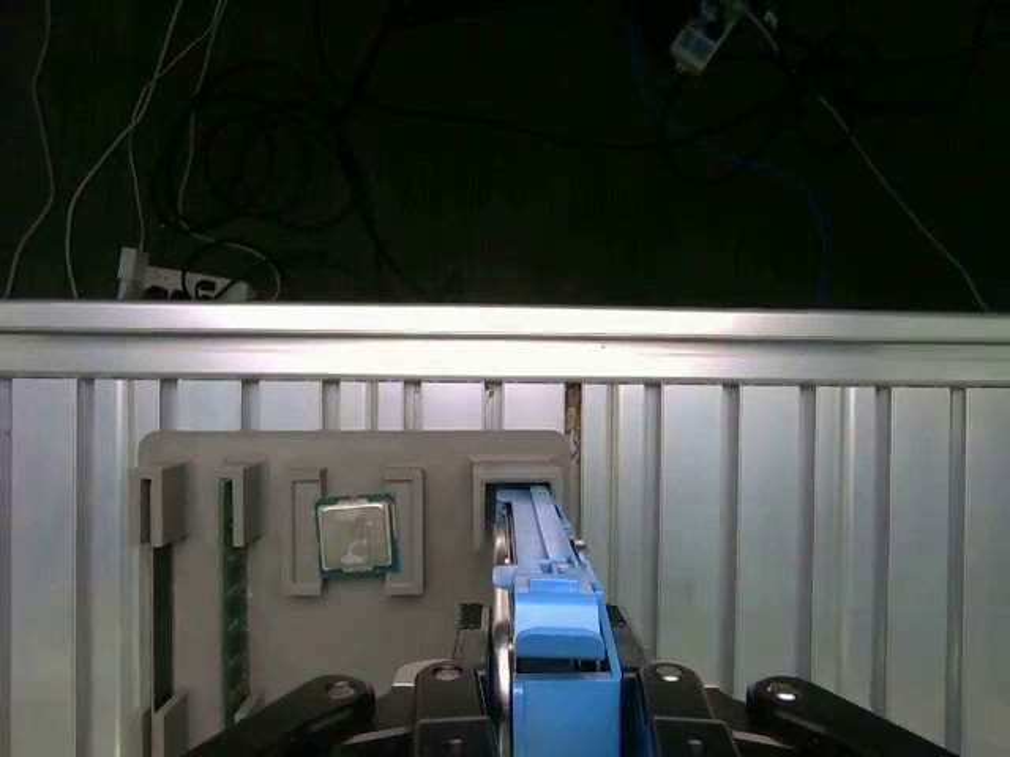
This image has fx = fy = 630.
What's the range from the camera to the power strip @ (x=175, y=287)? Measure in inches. 43.2 inches
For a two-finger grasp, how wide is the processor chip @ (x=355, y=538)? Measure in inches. 1.4 inches
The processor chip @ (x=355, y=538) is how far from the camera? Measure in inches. 11.3 inches
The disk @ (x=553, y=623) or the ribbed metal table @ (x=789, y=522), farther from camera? The ribbed metal table
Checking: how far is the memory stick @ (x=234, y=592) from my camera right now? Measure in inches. 11.2 inches
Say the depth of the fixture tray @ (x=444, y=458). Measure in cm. 30.2 centimetres
